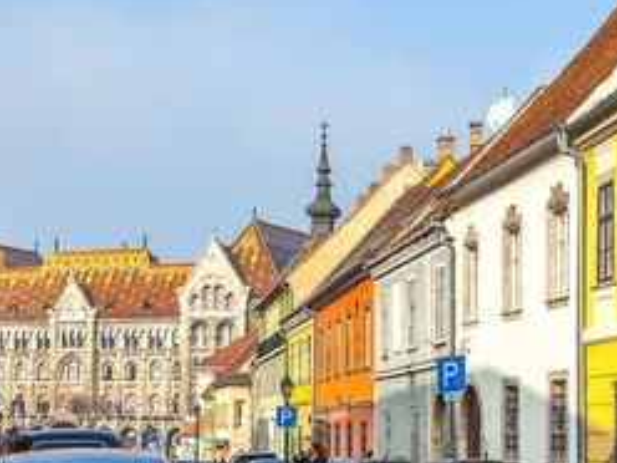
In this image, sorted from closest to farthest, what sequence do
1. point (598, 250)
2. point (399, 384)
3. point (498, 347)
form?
point (598, 250)
point (498, 347)
point (399, 384)

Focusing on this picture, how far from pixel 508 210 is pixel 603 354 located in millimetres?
7463

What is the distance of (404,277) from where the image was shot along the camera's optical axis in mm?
50475

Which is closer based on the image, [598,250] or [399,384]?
[598,250]

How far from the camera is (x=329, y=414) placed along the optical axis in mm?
66011

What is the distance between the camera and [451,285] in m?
43.6

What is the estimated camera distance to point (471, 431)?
138 feet

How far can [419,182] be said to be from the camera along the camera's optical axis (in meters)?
69.0

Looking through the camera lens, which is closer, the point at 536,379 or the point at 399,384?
the point at 536,379

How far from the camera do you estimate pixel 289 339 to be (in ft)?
261

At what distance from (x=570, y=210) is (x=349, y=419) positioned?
28.5m

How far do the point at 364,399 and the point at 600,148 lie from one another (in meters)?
26.4

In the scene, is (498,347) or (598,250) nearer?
(598,250)

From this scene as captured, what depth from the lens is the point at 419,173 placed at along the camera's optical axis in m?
71.4

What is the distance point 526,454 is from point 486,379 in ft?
12.5

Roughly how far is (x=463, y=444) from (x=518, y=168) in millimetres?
8201

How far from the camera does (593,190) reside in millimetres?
32419

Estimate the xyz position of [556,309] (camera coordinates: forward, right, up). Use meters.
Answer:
(34.30, 4.72, -1.49)

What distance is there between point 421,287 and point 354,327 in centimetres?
1244

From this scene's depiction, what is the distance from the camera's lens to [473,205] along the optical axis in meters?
42.2

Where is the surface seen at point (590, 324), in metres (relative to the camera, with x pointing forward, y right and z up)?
(32.16, 5.05, -1.67)

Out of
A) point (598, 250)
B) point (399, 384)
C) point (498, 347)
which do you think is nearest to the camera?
point (598, 250)

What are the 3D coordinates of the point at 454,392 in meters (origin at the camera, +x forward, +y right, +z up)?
(28.48, 2.30, -2.54)
